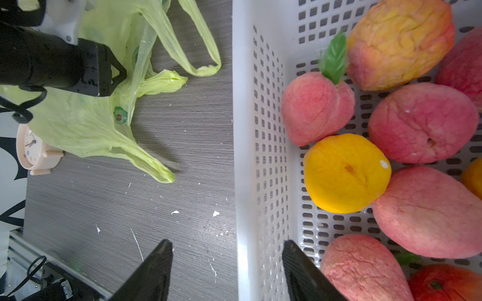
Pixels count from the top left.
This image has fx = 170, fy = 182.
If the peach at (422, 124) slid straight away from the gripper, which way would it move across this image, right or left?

Right

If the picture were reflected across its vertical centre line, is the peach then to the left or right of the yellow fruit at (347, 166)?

Left

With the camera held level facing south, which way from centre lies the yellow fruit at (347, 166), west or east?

West

